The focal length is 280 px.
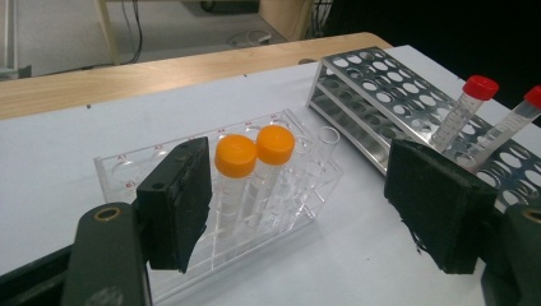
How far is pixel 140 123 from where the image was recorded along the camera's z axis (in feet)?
0.996

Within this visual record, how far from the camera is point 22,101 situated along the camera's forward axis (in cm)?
32.0

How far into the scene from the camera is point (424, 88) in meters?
0.323

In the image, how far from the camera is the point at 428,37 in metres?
1.030

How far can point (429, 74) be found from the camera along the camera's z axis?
50.8 cm

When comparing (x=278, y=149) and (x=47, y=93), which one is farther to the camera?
(x=47, y=93)

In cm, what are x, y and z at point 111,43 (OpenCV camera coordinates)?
(-82.6, -56.9, 143.1)

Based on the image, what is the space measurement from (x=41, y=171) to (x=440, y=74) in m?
0.612

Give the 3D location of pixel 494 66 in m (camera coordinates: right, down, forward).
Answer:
(0.707, -0.273, 0.867)

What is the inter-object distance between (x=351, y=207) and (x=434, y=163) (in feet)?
0.688

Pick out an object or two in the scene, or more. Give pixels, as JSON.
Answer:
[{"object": "clear plastic rack", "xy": [121, 172]}]

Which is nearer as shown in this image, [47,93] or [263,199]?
[263,199]

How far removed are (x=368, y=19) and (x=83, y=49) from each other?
1.542 m

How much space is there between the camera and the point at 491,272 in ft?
0.206

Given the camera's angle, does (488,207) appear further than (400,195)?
No

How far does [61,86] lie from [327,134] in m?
0.341

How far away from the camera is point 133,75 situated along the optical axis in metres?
0.389

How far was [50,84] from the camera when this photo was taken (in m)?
0.347
